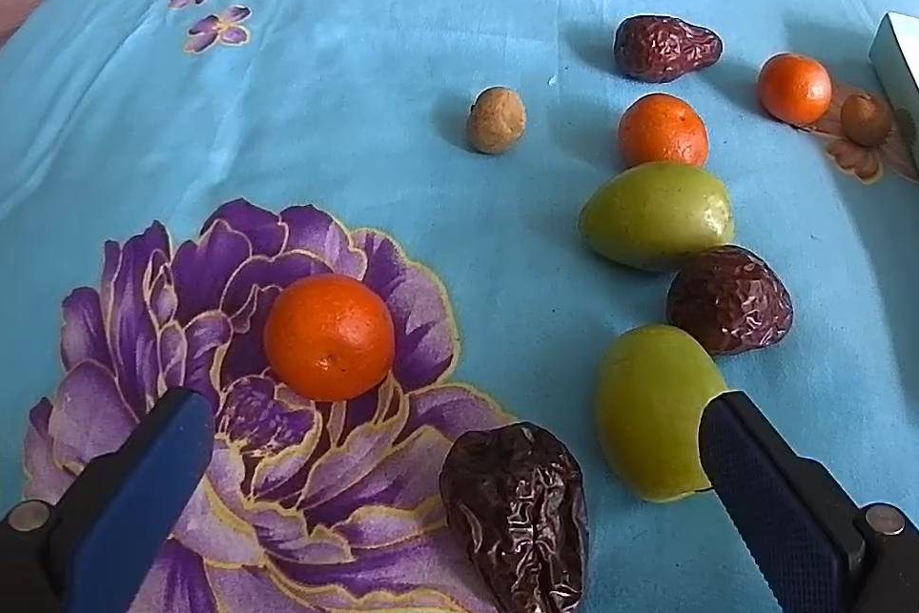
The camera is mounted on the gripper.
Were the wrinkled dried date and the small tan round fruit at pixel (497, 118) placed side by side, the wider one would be the wrinkled dried date.
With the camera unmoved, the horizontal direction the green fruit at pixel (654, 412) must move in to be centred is left.
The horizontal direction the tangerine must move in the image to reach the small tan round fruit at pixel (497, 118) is right.
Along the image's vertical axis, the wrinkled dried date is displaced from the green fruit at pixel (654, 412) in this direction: down.
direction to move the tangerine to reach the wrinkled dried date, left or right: right
